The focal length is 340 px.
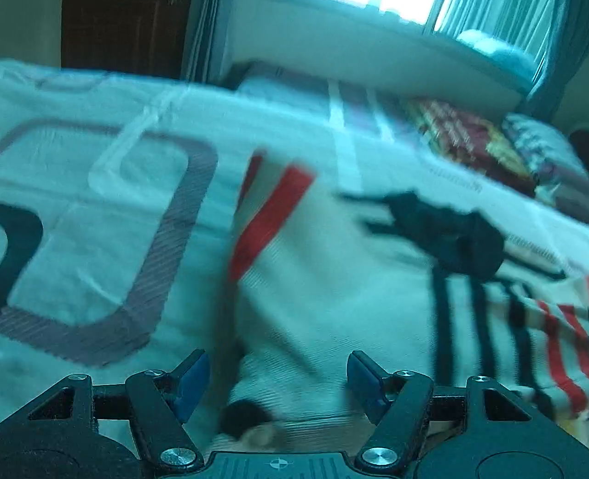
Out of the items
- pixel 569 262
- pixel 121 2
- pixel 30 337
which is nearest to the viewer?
pixel 30 337

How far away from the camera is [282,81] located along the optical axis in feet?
4.904

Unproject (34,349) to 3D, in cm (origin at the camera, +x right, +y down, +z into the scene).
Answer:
(-14.8, 5.9, 14.6)

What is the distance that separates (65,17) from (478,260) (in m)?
2.408

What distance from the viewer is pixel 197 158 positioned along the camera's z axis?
304 millimetres

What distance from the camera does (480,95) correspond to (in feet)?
5.607

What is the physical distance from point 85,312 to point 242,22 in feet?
5.959

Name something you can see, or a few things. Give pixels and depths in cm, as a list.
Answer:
- patterned bedsheet [72,187]: 23.8 cm

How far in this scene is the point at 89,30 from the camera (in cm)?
150.5

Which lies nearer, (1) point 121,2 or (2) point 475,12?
(1) point 121,2

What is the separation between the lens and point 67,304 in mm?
173

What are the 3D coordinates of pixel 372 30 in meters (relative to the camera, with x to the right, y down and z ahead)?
(0.419, -1.128, 1.555)

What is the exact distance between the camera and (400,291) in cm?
22.3

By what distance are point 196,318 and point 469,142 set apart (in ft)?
4.507

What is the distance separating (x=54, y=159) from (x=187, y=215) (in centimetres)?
15.1

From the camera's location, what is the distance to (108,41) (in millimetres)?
1562

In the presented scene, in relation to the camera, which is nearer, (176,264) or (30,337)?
(30,337)

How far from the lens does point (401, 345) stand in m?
0.188
